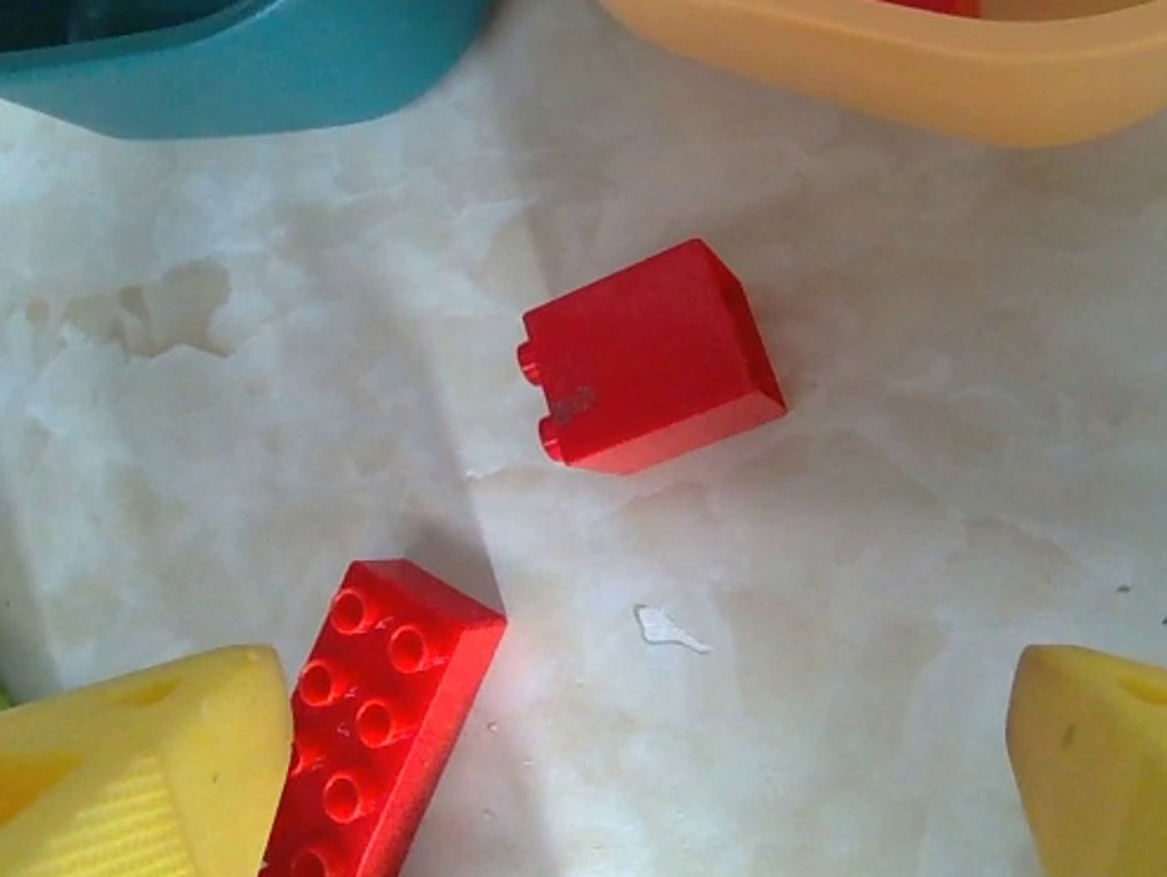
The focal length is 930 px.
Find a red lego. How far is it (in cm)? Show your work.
Location: (647, 359)
Endpoints: (610, 278), (676, 456)
Span in the image = √((676 - 610)² + (456 - 278)²) = 190 px
Real span ≈ 3.8 cm
Distance = focal length × real span / span in the image = 930 × 3.8 / 190 = 18.6 cm
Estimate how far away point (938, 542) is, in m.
0.177
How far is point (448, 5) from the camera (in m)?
0.209
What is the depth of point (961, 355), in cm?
18.2
